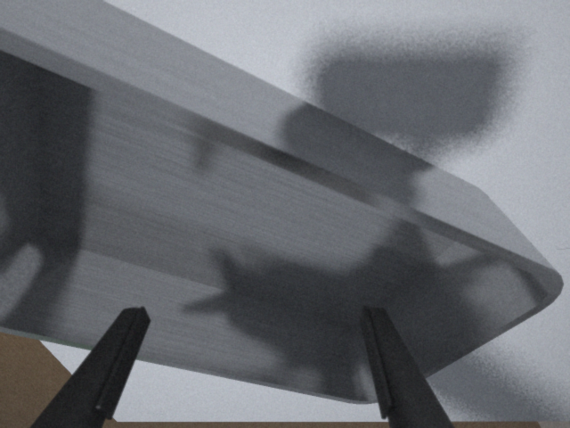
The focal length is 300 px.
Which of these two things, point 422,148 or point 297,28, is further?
point 422,148

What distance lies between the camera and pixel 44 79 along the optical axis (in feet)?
0.379

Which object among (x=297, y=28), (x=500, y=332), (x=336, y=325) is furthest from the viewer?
(x=336, y=325)

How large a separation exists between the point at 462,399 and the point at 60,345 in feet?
1.242

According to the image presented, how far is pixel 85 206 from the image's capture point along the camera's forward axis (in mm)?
153

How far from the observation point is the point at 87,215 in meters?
0.157

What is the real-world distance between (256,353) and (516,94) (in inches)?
6.93

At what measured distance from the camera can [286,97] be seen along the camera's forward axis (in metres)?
0.115

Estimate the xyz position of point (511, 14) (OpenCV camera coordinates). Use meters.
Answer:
(0.079, -0.069, 0.105)

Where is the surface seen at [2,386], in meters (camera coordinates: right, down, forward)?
(-1.587, 0.967, 1.698)

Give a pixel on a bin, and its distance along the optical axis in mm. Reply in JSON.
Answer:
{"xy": [230, 216], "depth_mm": 157}

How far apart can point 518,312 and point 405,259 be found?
0.059 meters

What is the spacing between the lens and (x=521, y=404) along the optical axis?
317 millimetres

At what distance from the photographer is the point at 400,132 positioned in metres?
0.132

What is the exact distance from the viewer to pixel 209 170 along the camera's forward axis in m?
0.140

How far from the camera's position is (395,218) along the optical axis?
0.158 meters

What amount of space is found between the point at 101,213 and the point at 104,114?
0.182ft

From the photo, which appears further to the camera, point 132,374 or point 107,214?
point 132,374
